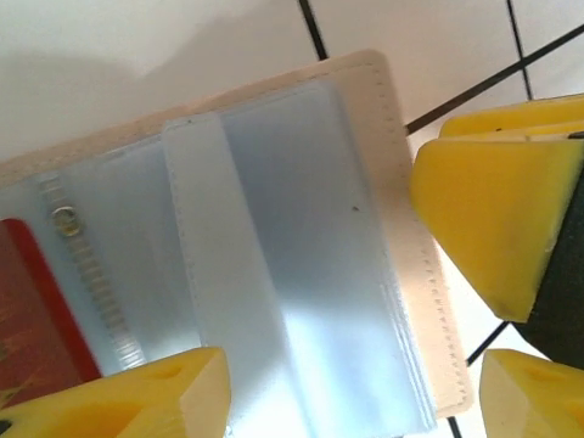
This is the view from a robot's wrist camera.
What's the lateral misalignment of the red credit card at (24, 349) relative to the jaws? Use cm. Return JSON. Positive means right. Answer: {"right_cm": -6}
